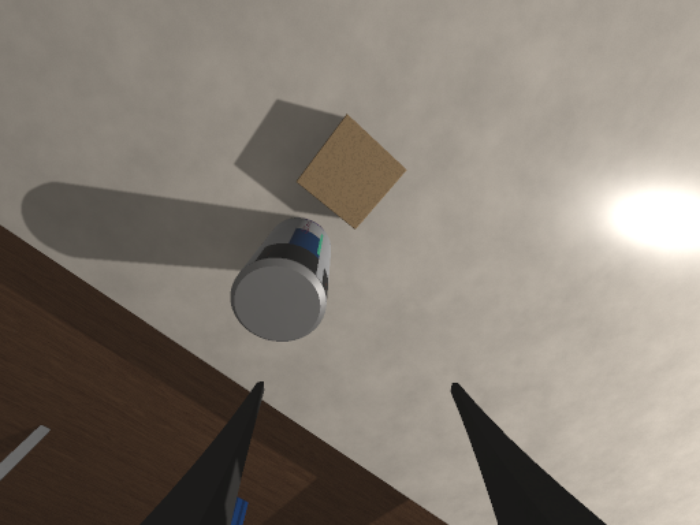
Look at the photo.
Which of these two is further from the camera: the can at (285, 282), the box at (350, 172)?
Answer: box
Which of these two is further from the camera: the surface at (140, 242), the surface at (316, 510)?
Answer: surface at (316, 510)
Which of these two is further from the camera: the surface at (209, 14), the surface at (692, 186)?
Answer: surface at (692, 186)
